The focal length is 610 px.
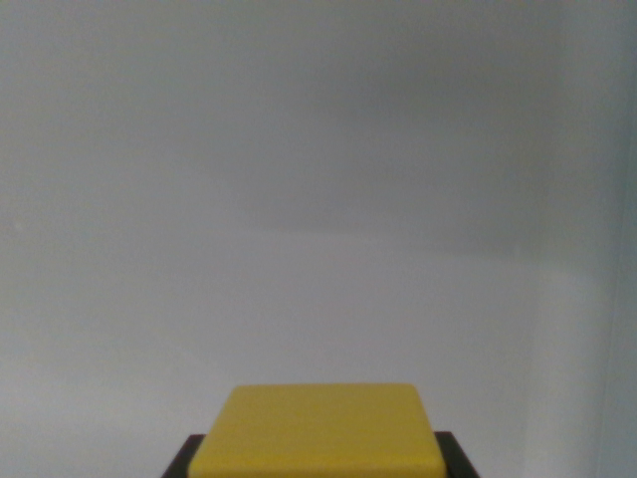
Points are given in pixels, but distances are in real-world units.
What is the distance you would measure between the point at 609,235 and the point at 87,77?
0.240 m

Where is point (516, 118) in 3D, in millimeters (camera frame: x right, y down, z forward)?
(84, -55, 266)

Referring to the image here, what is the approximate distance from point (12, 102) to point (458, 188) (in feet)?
0.666

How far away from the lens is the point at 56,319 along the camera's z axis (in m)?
0.287

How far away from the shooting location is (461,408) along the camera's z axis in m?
0.282

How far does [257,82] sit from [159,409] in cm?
15.9

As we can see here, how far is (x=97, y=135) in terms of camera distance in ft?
0.903

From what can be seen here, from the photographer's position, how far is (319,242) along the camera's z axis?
0.908 feet

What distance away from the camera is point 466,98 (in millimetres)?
266

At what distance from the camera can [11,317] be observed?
0.287m

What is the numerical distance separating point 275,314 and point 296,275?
21 mm

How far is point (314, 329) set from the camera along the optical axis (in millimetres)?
282

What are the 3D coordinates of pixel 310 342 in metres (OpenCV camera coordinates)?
(-0.006, 0.045, 0.283)

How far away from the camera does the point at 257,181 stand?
0.275 metres

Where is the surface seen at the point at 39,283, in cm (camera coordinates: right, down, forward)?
(-13.2, 1.7, 28.5)

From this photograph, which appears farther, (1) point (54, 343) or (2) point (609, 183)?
(1) point (54, 343)

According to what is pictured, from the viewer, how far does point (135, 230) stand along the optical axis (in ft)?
0.919

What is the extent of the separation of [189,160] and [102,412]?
127mm

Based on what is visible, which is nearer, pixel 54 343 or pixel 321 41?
pixel 321 41

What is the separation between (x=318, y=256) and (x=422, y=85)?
8.8 centimetres
